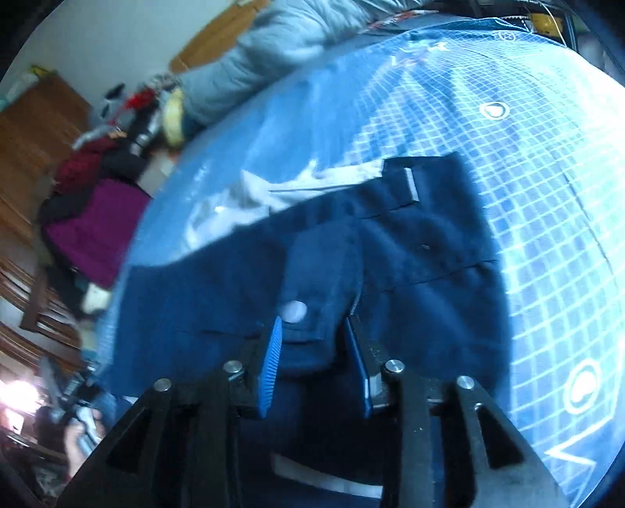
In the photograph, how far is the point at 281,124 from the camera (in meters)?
0.417

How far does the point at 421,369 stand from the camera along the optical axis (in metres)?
0.104

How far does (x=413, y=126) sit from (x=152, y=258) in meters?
0.535

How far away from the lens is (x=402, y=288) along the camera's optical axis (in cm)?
13.3

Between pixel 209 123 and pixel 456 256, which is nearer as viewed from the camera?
pixel 456 256

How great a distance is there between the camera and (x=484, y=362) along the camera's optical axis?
88 millimetres

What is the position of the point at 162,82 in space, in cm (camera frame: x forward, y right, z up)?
(94.3, -89.5, 107.5)

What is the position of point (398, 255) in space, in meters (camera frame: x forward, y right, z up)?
(0.145, 0.055, 0.003)

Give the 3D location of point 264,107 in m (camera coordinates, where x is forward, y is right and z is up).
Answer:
(0.576, -0.132, 0.433)

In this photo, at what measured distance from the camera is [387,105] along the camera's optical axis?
0.874ft

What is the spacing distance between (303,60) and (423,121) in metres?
0.654

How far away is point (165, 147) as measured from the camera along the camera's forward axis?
994mm

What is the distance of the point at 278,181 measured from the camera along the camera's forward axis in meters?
0.302

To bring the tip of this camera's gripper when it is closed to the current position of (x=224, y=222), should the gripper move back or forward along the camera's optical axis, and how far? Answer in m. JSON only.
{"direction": "forward", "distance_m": 0.171}

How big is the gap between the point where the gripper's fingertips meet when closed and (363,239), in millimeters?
70

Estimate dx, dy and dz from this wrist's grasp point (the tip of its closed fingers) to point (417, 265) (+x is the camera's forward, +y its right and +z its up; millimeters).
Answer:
(6, 63, 33)

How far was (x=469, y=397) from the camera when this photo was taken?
0.180 ft

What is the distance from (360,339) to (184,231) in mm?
406

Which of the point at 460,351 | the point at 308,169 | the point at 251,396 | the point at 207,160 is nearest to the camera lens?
the point at 251,396

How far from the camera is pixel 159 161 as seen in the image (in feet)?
3.275

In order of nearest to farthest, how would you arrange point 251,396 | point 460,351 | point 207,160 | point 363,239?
1. point 251,396
2. point 460,351
3. point 363,239
4. point 207,160

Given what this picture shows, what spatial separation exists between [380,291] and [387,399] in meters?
0.082

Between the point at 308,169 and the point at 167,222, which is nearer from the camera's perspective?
the point at 308,169

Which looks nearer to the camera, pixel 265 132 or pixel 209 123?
pixel 265 132

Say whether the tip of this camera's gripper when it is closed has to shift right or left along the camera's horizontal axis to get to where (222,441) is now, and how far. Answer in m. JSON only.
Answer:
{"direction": "left", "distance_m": 0.023}

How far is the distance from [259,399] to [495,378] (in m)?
0.108

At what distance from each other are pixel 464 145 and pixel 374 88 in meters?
0.226
